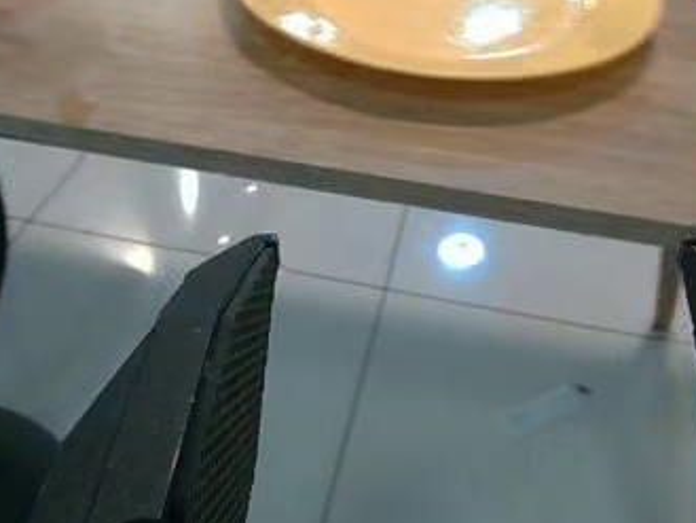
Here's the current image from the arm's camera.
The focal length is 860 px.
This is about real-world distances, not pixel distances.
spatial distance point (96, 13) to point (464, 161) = 18.9 centimeters.
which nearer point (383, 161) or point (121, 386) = Point (121, 386).
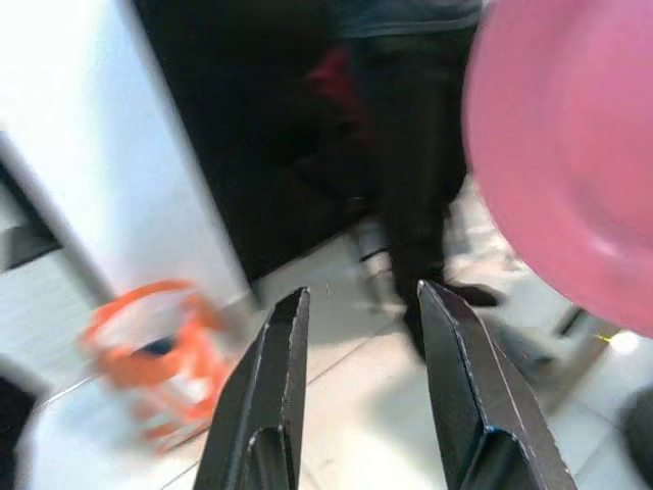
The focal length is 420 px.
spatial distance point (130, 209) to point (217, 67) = 36.2 centimeters.
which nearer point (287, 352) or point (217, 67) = Point (287, 352).
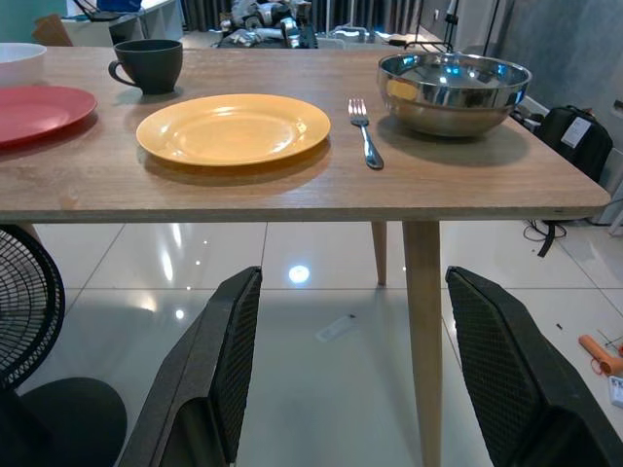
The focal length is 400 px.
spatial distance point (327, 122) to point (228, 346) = 38.9 centimeters.
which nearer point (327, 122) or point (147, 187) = Point (147, 187).
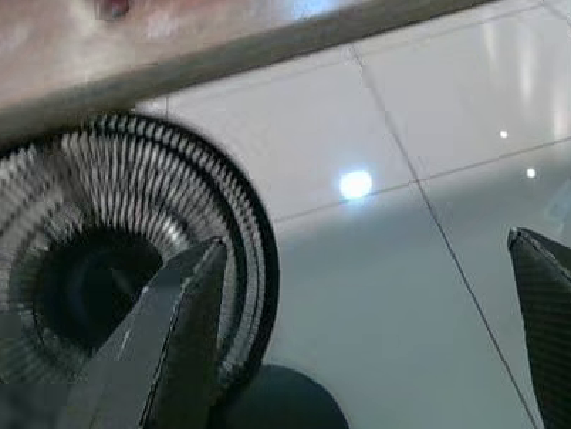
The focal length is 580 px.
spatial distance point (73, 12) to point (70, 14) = 0.3 centimeters.
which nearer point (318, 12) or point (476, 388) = Point (318, 12).
